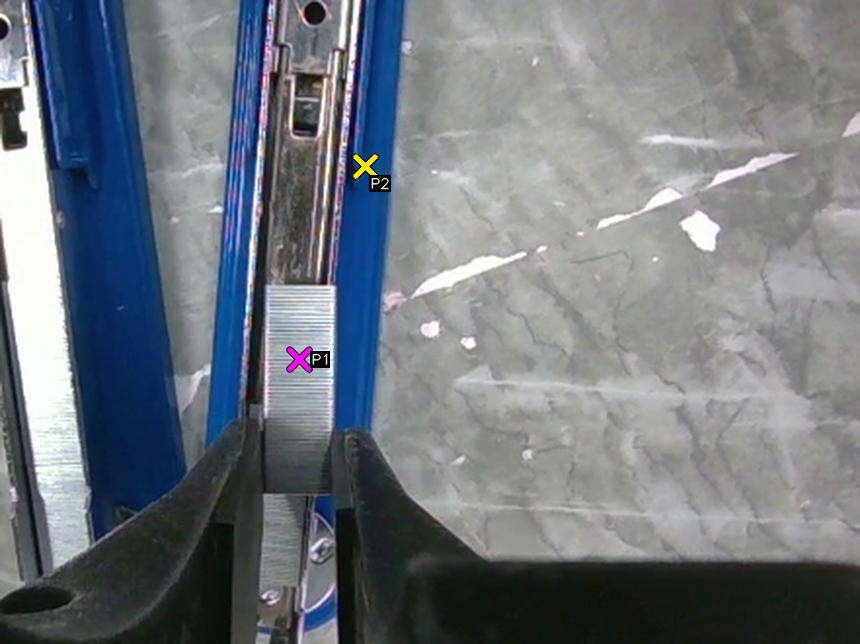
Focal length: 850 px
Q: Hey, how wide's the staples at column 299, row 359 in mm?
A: 13
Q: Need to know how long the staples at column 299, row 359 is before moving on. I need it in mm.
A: 38
